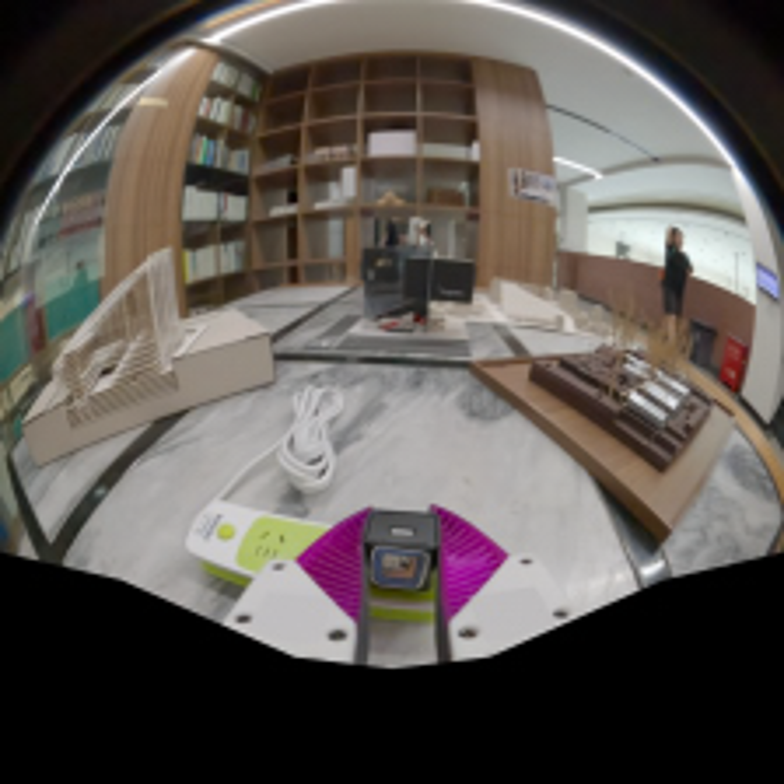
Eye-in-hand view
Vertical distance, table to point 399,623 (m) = 0.000
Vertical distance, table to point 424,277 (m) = 0.147
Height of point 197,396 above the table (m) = 0.016
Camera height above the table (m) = 0.207
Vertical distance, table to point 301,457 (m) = 0.033
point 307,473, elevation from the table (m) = 0.024
